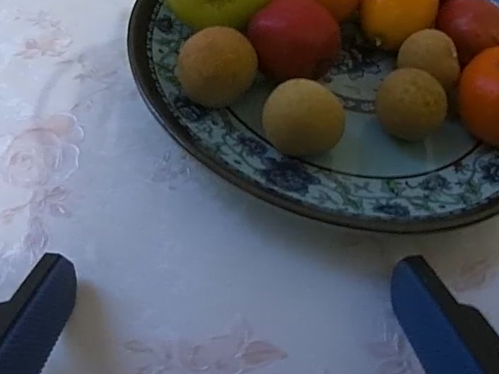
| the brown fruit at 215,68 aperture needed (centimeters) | 2.5 |
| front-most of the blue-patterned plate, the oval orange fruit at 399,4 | blue-patterned plate |
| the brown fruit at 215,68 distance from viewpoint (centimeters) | 13.0 |
